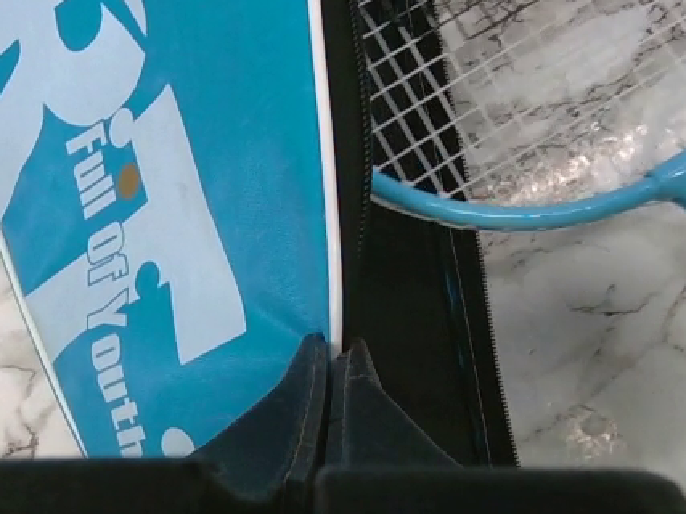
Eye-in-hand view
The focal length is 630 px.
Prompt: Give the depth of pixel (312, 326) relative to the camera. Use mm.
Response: around 152 mm

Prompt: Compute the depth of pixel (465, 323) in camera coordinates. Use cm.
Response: around 25 cm

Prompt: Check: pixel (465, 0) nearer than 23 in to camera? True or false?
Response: true

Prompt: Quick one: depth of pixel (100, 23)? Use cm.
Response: around 20 cm

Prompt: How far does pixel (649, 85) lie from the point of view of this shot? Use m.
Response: around 0.25 m

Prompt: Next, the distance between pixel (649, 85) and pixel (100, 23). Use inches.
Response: around 8 in

